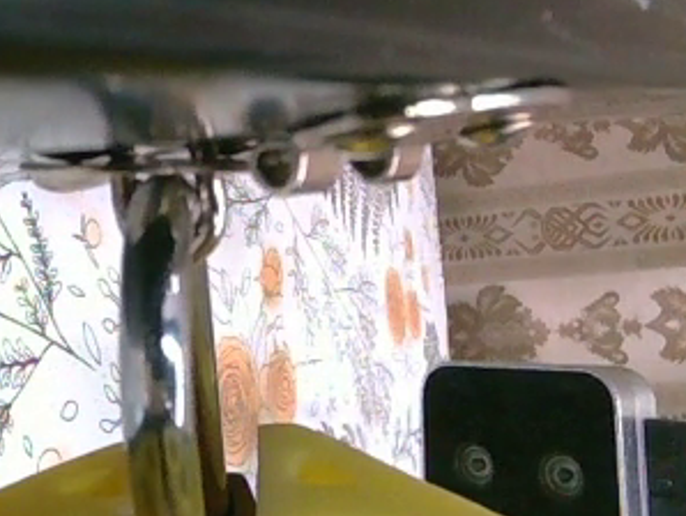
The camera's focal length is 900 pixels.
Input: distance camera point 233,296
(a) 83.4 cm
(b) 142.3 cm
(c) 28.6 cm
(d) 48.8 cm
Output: c
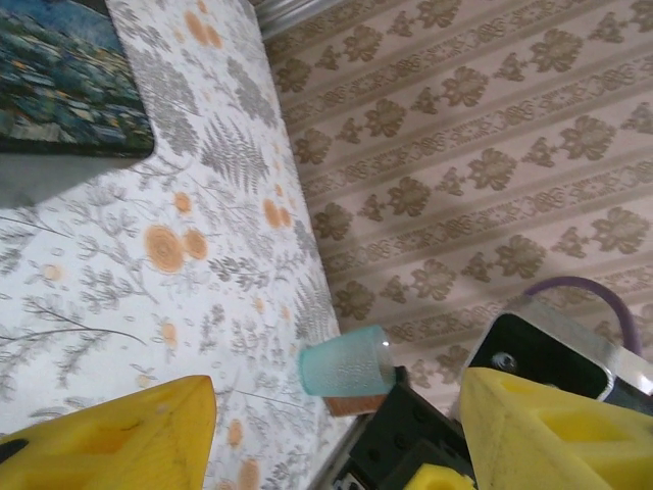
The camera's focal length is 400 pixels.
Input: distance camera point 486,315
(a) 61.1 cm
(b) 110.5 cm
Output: a
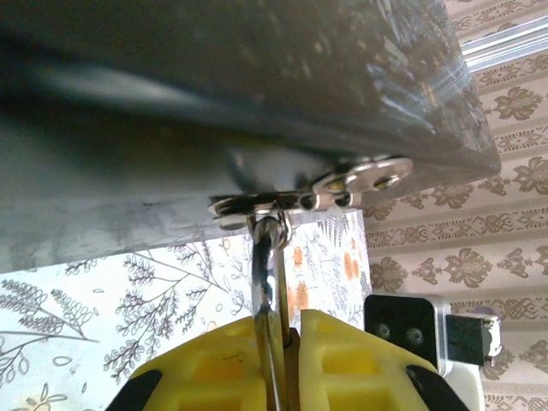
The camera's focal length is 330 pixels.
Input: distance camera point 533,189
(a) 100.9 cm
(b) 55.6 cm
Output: b
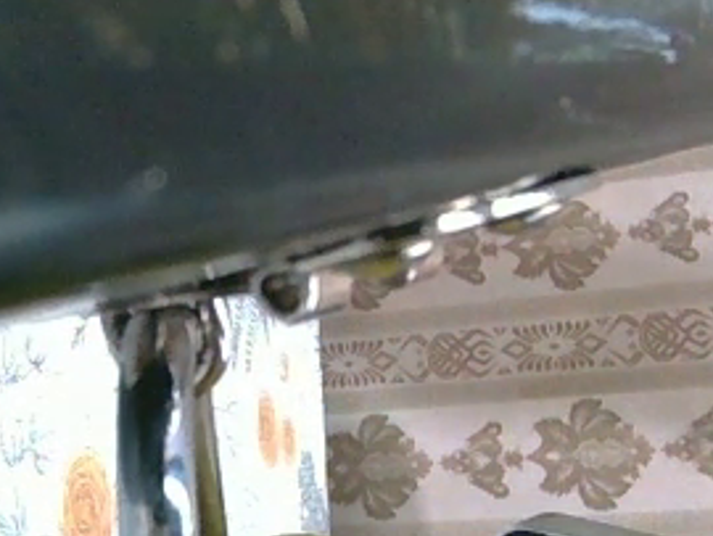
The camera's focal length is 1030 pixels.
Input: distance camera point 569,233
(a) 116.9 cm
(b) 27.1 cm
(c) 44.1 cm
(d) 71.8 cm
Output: d
